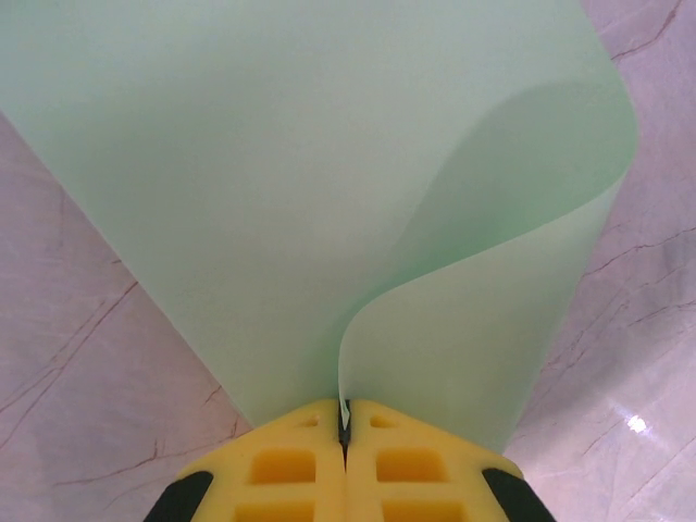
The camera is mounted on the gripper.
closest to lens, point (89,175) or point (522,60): point (89,175)
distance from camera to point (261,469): 69 mm
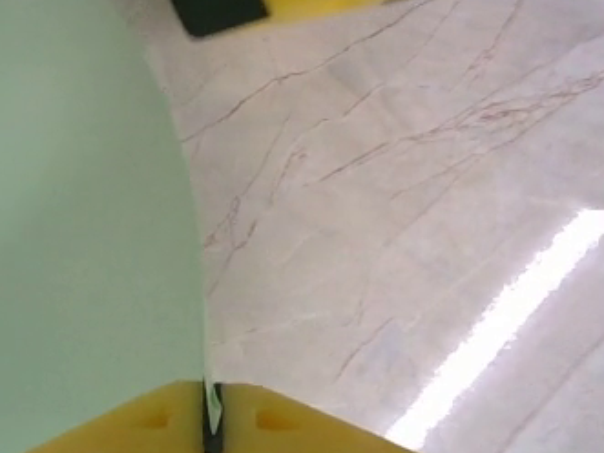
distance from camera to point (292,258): 160 mm
